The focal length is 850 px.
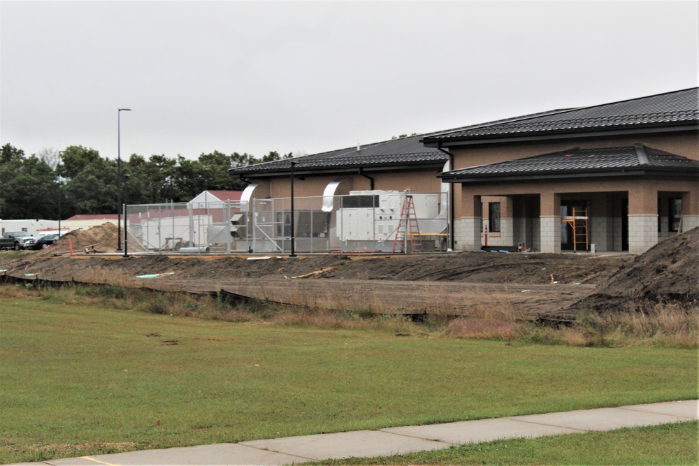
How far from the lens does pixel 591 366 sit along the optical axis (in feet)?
47.1

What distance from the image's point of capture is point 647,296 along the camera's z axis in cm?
2047

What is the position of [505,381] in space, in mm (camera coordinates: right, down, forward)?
(2396, 2284, 13055)

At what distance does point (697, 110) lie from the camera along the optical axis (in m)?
39.2

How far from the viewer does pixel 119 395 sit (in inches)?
480

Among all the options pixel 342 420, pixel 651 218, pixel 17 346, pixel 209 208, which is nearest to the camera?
pixel 342 420

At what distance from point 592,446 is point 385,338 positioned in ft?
38.3

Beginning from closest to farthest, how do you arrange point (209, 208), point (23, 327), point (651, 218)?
point (23, 327)
point (651, 218)
point (209, 208)

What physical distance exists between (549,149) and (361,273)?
12.6m

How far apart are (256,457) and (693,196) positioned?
34665mm

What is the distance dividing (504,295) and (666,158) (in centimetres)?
1542

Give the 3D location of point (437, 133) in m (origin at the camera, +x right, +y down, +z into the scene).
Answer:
(5.58, -6.35, 54.09)

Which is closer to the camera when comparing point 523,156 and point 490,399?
point 490,399

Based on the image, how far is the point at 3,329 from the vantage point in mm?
21750

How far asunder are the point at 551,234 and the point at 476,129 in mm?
8882

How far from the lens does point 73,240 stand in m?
68.4

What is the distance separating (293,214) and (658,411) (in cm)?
3784

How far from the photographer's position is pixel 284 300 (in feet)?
88.0

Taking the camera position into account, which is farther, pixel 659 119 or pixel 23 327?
pixel 659 119

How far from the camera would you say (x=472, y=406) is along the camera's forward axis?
11.0 meters

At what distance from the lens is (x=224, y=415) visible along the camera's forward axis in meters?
10.6

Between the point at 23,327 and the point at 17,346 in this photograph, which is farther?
the point at 23,327

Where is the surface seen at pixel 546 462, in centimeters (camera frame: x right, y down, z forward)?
(177, 207, 765)
